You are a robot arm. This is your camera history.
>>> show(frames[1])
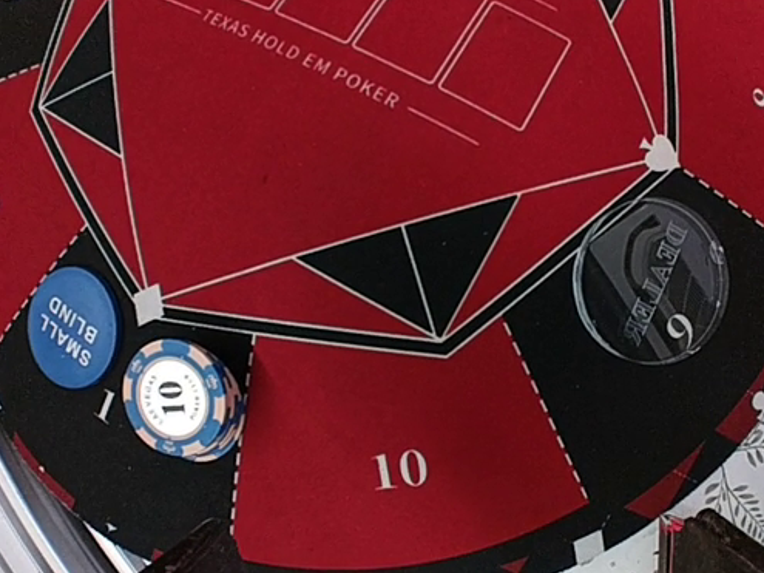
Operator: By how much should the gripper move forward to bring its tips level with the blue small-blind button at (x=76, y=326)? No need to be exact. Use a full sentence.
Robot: Measured along the approach axis, the fingertips are short of the blue small-blind button at (x=76, y=326) by 8 cm.
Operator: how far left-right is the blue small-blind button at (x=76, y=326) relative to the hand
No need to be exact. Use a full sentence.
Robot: The horizontal offset in the image from the tool tip to the blue small-blind button at (x=76, y=326) is 15 cm left.
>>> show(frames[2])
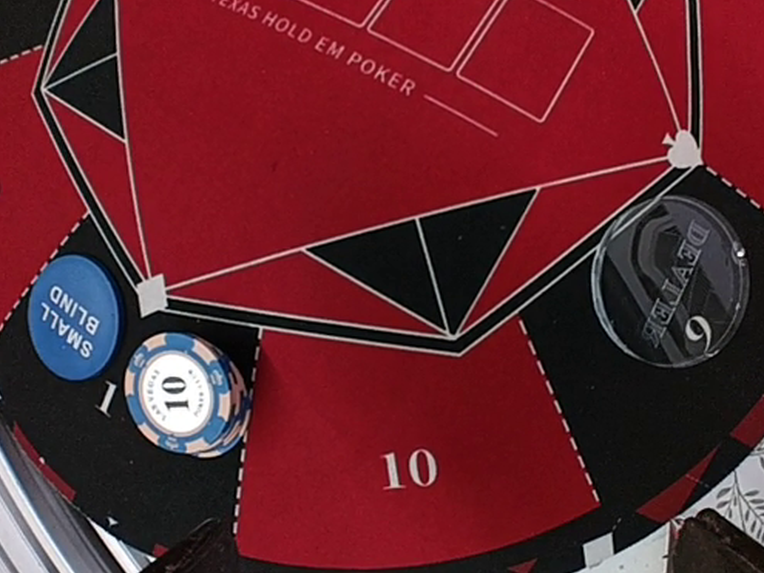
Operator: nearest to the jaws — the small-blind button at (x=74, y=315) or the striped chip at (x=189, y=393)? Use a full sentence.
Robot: Between the striped chip at (x=189, y=393) and the small-blind button at (x=74, y=315), the end-of-arm tool is nearest to the striped chip.
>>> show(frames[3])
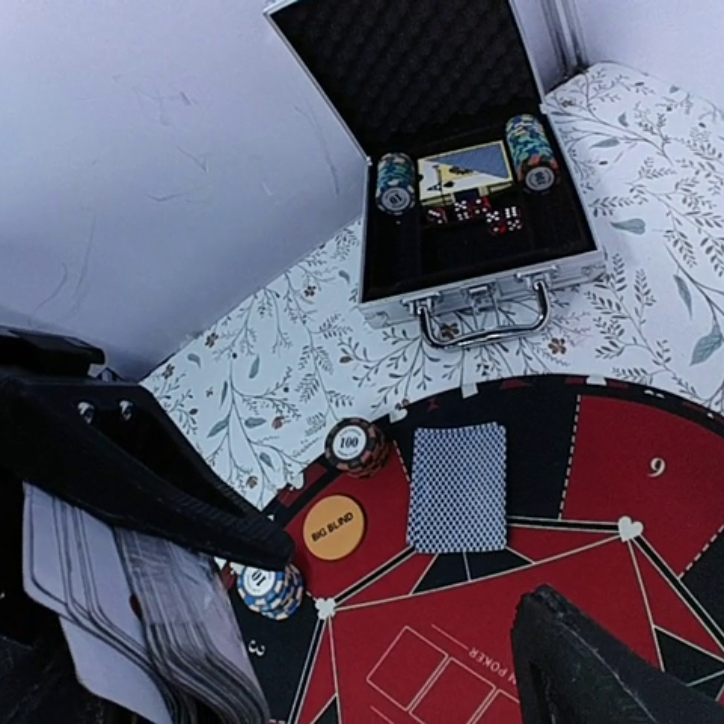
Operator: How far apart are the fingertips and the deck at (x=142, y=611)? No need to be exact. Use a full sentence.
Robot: Measured at the fingertips, my distance to the deck at (x=142, y=611) is 4 cm.
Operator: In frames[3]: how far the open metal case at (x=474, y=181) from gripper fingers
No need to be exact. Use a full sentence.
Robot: The separation between the fingertips and the open metal case at (x=474, y=181) measures 44 cm.
